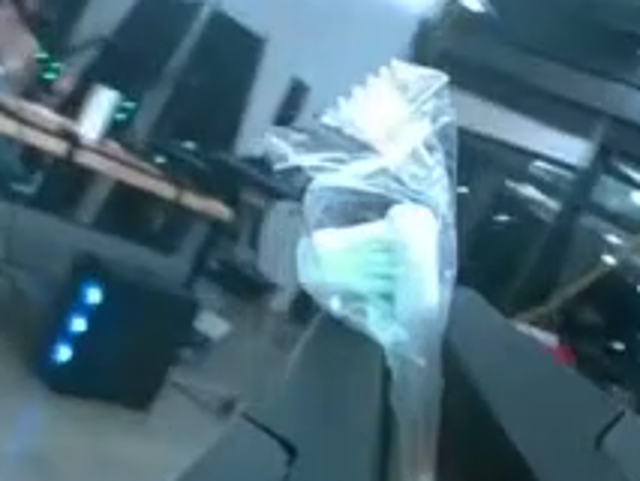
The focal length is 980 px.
Estimate the distance between the camera and the spot at (x=395, y=380). Round it. Don't use digits. nine centimetres
Need depth of the spot at (x=148, y=136) from the camera. Round it. Don't use digits. four hundred thirty centimetres
What depth would a depth sensor at the camera report for the spot at (x=127, y=338)? Round it. Don't use digits. three hundred sixty-nine centimetres
